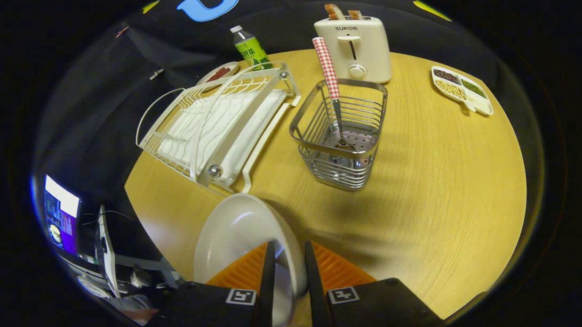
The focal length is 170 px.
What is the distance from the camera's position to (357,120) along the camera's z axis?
0.772 feet

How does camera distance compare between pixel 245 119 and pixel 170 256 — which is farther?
pixel 170 256

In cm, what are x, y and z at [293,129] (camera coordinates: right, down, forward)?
(0.2, -3.7, 15.9)

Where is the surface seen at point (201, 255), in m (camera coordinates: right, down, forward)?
(-0.123, 0.143, 0.184)

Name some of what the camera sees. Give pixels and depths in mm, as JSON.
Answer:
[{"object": "small dish", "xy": [219, 73], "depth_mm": 546}, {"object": "wooden table", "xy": [424, 190], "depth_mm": 162}, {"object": "white plate", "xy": [235, 238], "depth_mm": 193}]

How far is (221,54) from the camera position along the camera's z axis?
63.9cm

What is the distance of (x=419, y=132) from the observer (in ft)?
0.658

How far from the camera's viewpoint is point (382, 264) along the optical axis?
0.458 ft

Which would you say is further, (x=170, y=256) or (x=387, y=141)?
(x=170, y=256)

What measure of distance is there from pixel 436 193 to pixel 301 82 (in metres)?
0.352

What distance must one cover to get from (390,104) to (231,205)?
0.297 meters

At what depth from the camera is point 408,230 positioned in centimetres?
14.9

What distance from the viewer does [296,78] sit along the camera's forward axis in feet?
1.206

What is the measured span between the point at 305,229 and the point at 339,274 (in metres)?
0.114

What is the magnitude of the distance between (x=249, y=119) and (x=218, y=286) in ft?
0.711

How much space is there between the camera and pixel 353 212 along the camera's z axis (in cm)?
18.6

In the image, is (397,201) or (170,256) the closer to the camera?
(397,201)

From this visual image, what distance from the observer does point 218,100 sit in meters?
0.437
